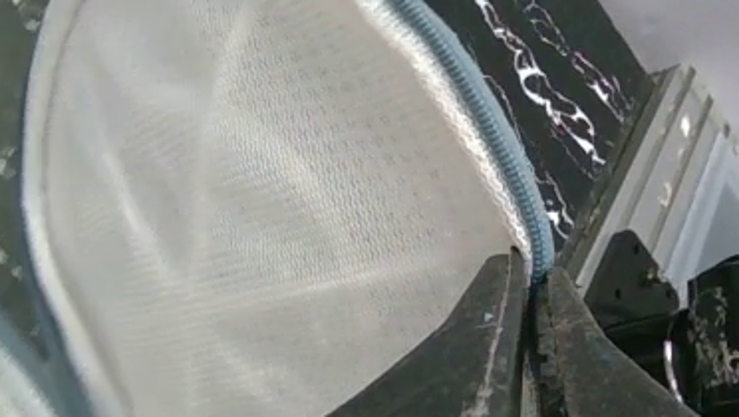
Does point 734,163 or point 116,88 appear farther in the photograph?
point 734,163

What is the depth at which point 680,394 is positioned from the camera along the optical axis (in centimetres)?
38.7

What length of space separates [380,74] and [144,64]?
5.6 centimetres

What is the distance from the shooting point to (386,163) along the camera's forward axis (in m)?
0.15

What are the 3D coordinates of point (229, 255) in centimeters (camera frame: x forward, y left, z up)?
(18.2, 2.7, -0.9)

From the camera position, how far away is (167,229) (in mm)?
191

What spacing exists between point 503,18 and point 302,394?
37.0 centimetres

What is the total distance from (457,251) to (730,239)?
539 millimetres

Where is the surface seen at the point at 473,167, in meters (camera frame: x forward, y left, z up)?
(0.139, -0.017, 0.007)

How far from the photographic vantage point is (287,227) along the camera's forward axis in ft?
0.56

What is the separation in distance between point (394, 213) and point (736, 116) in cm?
56.6

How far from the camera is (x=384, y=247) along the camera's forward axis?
0.513 feet

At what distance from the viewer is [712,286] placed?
1.264 feet

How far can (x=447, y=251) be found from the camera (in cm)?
14.9

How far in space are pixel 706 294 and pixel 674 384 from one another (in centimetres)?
4.5

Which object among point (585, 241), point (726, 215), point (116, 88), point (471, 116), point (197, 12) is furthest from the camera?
point (726, 215)

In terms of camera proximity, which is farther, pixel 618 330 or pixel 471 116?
pixel 618 330

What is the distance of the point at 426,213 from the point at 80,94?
84 millimetres

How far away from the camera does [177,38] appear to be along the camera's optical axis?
169mm

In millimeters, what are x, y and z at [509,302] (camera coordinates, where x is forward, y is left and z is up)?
(124, -20, -14)

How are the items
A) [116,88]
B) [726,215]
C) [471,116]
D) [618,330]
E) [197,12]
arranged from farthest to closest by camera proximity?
1. [726,215]
2. [618,330]
3. [116,88]
4. [197,12]
5. [471,116]

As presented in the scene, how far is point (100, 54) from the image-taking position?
0.18 m

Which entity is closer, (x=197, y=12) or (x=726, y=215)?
(x=197, y=12)
